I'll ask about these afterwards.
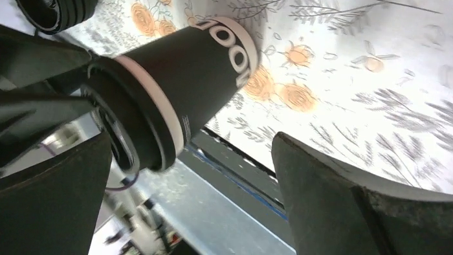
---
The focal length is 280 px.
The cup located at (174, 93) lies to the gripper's left.
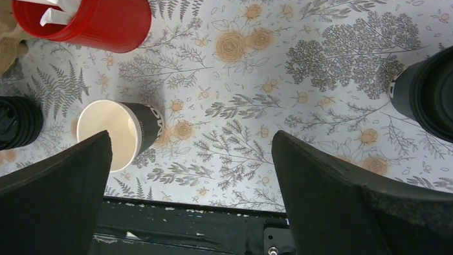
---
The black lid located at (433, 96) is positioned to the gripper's right.
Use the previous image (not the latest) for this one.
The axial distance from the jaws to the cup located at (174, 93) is 3.0 cm.
